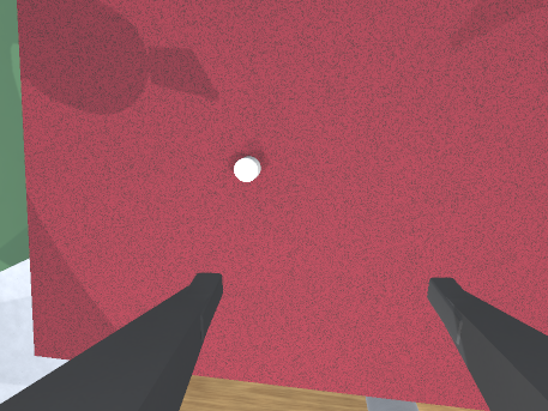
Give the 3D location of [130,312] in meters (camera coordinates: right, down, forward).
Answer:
(-0.185, 0.138, 0.476)

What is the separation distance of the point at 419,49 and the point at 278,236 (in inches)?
10.48

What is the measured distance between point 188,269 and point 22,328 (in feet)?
5.07

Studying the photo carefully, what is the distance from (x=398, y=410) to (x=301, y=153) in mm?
471

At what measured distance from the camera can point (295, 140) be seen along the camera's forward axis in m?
0.40

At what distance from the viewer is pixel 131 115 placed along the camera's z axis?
0.41m

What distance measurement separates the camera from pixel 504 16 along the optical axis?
1.112 feet

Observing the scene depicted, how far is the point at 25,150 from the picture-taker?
0.44m

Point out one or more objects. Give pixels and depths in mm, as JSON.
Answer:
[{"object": "cylinder", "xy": [247, 169], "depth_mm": 389}]

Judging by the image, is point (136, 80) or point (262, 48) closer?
point (262, 48)

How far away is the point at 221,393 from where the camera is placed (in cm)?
74.3

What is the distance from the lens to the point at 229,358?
0.48m

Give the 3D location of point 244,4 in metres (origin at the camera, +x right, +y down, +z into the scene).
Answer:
(-0.031, -0.216, 0.371)

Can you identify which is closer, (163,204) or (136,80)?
(136,80)

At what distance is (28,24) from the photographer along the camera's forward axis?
0.41 meters

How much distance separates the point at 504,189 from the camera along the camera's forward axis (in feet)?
1.25

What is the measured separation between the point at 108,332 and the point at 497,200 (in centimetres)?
52.2
